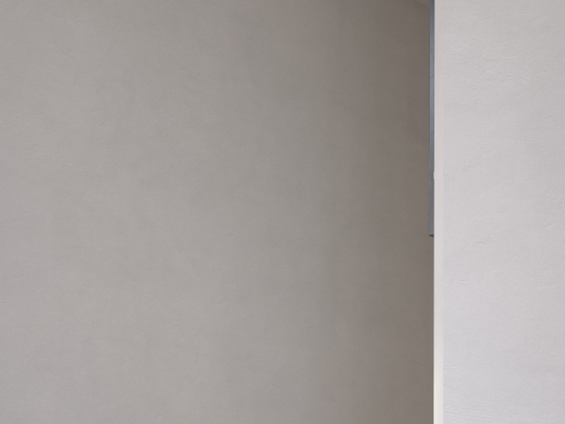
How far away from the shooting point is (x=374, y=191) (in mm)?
3728

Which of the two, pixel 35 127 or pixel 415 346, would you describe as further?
pixel 415 346

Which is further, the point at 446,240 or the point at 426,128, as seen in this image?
the point at 426,128

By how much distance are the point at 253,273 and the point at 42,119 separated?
0.98m

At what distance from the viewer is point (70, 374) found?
2.58m

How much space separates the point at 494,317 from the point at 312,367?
61.0 inches

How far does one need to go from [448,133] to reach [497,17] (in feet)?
1.00

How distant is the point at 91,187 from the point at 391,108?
5.41 ft

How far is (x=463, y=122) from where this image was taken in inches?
76.8

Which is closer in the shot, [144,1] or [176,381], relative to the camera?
[176,381]

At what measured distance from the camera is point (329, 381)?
334 centimetres

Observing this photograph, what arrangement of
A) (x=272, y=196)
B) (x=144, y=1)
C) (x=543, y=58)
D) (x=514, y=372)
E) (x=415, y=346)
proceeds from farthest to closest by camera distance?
(x=415, y=346)
(x=272, y=196)
(x=144, y=1)
(x=543, y=58)
(x=514, y=372)

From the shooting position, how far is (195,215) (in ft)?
9.93

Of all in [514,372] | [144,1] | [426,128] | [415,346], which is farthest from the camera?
[426,128]

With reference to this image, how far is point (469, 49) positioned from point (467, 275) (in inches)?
20.9

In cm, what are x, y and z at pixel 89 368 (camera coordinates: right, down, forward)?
(-61, 50, 262)

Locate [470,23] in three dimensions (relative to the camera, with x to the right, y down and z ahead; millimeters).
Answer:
(429, -433, 2015)

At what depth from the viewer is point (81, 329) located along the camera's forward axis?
2.63 m

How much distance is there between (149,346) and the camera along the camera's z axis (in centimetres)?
279

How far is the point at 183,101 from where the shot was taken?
3.08 meters

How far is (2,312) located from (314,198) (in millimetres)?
1439

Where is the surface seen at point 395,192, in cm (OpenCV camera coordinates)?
(50, -8, 383)

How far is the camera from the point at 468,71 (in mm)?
1984
